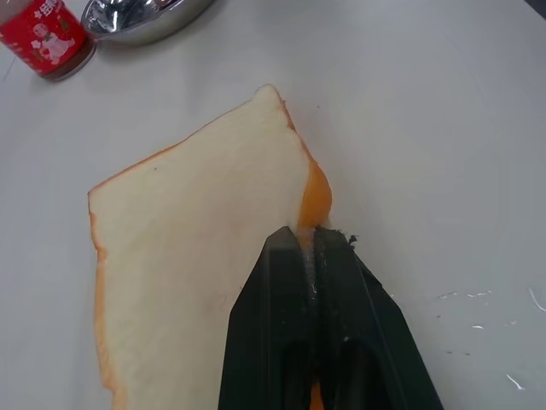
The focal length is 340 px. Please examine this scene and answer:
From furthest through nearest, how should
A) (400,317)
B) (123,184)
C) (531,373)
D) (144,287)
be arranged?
(123,184) > (144,287) > (531,373) > (400,317)

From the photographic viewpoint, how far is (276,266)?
73mm

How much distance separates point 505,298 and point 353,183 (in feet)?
0.206

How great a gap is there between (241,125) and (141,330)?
0.089 metres

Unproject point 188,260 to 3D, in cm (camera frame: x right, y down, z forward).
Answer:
(-3.0, 1.9, 12.1)

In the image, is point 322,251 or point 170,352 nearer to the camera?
point 322,251

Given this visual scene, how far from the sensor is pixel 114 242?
144mm

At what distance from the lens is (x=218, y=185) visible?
134 millimetres

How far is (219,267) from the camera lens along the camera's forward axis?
4.48 inches

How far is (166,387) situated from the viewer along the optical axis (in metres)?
0.103

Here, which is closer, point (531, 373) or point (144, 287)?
point (531, 373)

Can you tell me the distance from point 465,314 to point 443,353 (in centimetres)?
1.4

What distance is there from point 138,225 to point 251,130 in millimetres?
62

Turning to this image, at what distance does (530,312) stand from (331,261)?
7.5 cm

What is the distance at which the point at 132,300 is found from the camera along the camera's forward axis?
12.3cm

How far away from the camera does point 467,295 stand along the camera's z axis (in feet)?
0.359

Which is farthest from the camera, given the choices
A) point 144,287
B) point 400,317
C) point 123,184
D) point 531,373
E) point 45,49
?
point 45,49

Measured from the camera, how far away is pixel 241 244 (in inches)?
4.45

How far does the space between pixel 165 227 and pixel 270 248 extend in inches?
2.77

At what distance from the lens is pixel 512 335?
3.97 inches

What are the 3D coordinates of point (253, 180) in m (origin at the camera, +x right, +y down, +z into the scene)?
(-0.007, -0.010, 0.126)

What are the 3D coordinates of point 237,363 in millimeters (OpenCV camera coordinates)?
(-6, 27, 58)
